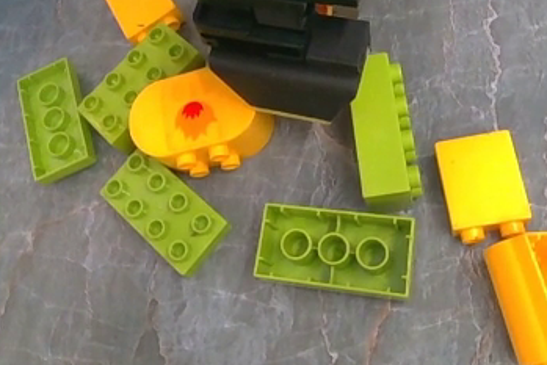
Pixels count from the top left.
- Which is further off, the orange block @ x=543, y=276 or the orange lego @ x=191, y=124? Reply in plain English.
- Comparing the orange lego @ x=191, y=124 and the orange block @ x=543, y=276, the more distant object is the orange lego.
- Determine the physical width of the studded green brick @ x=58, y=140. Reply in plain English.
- Edge to edge, the studded green brick @ x=58, y=140 spans 3.1 cm.
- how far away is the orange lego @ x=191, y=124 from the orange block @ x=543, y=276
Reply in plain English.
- The straight-line distance between the orange block @ x=543, y=276 and the orange lego @ x=191, y=124 is 15.7 cm.
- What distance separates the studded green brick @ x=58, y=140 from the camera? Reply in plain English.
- Relative to the camera, the studded green brick @ x=58, y=140 sits at a depth of 32.4 cm.
